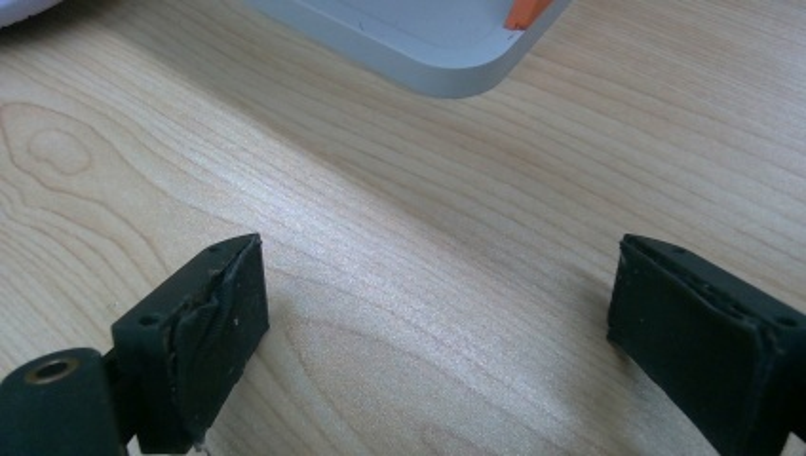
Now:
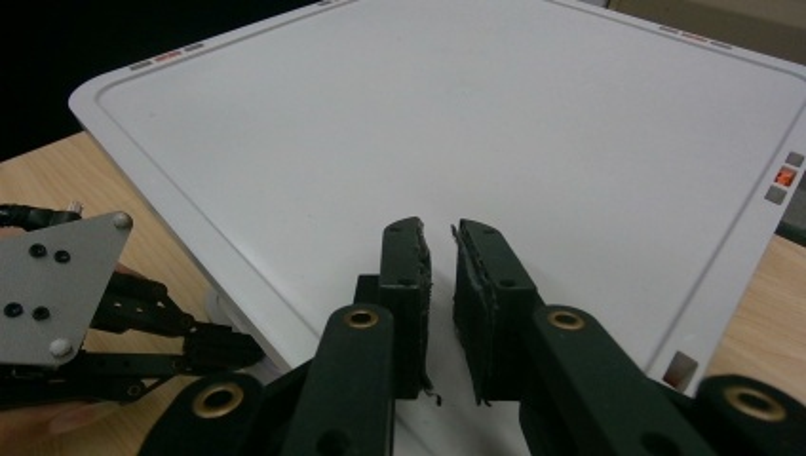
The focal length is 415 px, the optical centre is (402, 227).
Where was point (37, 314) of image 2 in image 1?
out of view
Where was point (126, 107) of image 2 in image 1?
out of view
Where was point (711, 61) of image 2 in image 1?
out of view
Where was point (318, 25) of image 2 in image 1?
out of view
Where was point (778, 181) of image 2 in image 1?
out of view
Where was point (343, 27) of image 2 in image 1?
out of view
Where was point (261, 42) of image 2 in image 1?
out of view
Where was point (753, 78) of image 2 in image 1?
out of view
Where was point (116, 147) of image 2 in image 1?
out of view
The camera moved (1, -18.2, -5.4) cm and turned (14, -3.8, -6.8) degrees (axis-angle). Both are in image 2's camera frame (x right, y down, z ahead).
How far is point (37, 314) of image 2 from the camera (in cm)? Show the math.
In image 1: out of view, so can't triangulate
Depth by eye: about 14.4 cm
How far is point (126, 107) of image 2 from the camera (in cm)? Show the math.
In image 1: out of view, so can't triangulate
Depth by eye: about 17.1 cm
